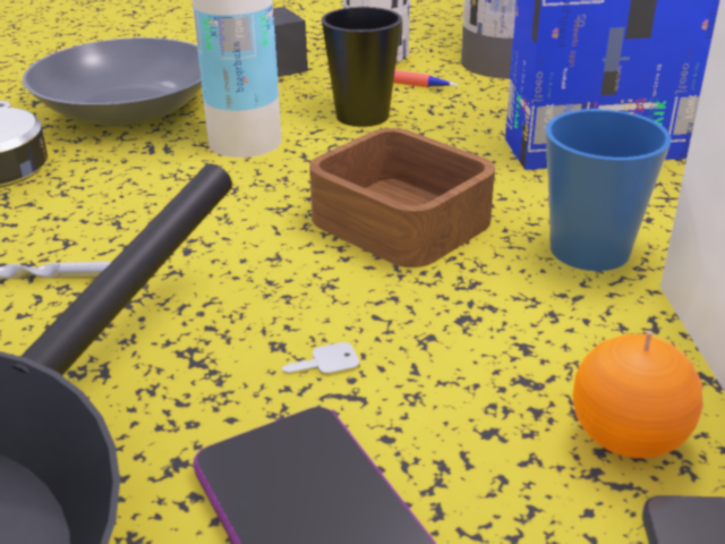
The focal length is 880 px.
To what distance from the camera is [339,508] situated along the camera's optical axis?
1.280 ft

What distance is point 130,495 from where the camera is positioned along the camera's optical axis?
16.08 inches

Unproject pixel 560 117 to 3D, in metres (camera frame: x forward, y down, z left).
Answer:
(0.558, -0.098, -0.125)

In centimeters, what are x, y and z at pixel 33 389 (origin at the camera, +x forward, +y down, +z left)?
(41.7, 5.6, 15.6)

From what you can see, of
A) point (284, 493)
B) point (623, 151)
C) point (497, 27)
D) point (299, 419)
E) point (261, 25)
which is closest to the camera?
point (284, 493)

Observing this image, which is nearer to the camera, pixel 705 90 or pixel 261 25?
pixel 705 90

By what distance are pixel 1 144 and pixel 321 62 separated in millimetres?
346

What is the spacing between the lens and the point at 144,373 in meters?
0.482

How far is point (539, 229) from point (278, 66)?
14.07 inches

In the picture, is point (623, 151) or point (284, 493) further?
point (623, 151)

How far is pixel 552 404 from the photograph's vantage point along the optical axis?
45.8 centimetres

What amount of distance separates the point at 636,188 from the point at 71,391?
1.101 ft

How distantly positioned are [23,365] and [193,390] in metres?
0.089

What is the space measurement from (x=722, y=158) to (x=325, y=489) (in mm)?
263

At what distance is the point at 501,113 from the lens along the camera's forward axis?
0.774 meters

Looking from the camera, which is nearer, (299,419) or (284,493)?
(284,493)

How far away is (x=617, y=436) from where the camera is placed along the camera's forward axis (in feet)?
1.317

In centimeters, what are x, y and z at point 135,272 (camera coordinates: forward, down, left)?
(46.9, 0.0, 12.1)

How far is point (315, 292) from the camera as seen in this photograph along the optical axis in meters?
0.545

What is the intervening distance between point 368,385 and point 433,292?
0.096 meters

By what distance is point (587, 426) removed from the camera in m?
0.415

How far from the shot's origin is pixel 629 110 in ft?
2.180

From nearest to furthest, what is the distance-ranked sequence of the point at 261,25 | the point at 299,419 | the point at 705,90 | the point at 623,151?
the point at 299,419
the point at 705,90
the point at 623,151
the point at 261,25
